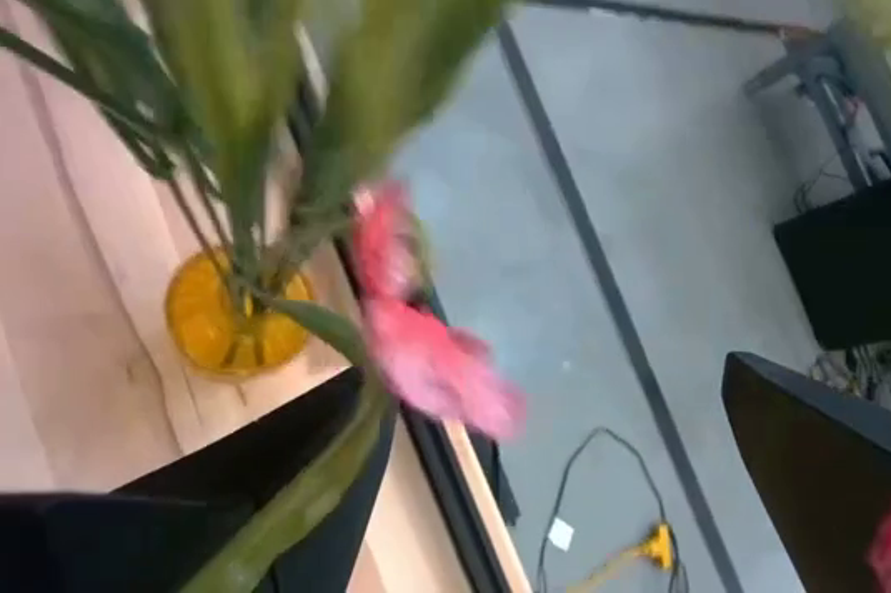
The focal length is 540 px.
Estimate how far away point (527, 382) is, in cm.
146.5
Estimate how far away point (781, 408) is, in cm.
8.7
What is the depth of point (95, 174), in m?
0.32
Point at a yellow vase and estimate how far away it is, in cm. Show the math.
Position in the image: (235, 343)
Opposite edges: (168, 287), (275, 367)
Size in the image = sqrt((275 - 168)**2 + (367 - 287)**2) = 134 px
True size ~ 6.5 cm
Distance = focal length * true size / size in the image = 540 * 6.5 / 134 = 26.2 cm
